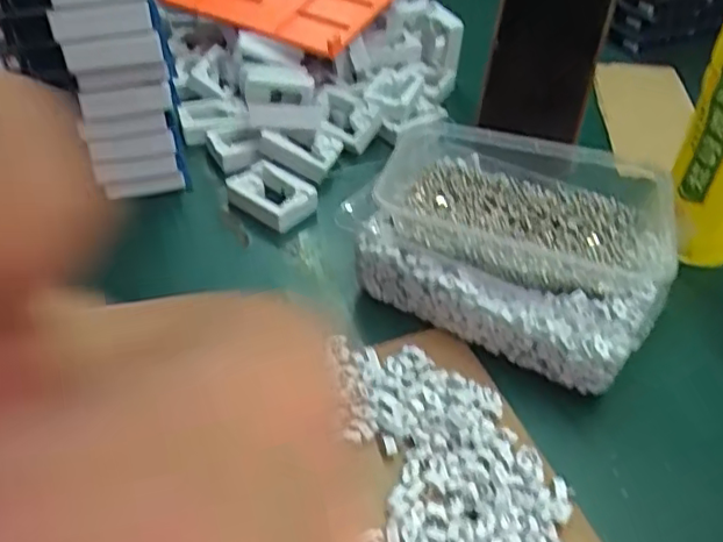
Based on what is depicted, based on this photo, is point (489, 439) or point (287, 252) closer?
point (489, 439)

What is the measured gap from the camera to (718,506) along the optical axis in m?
0.337

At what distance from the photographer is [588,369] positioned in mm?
357

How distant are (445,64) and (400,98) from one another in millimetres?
92

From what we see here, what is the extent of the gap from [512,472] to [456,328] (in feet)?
0.316

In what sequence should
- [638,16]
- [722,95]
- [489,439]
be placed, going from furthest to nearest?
[638,16] > [722,95] > [489,439]

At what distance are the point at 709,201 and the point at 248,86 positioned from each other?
1.260ft

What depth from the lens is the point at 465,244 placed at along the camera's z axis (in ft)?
1.271

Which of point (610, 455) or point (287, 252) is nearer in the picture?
point (610, 455)

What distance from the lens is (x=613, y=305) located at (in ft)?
1.220

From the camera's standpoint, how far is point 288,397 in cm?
39.0

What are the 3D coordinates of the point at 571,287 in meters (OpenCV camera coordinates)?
(0.116, 0.009, 0.377)

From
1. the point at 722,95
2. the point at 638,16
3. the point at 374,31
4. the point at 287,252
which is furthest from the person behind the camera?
the point at 638,16

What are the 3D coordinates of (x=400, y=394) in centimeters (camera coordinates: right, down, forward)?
(2.1, 6.6, 36.5)

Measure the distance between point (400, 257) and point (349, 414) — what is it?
0.096 metres

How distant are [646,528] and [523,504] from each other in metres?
0.064

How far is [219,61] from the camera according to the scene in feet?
2.072

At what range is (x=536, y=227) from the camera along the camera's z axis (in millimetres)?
418

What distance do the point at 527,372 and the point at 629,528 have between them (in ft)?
0.316

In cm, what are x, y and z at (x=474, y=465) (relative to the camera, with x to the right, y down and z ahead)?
(5.6, 9.6, 33.5)

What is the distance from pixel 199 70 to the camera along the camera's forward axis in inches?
25.29

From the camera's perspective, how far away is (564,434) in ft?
1.198
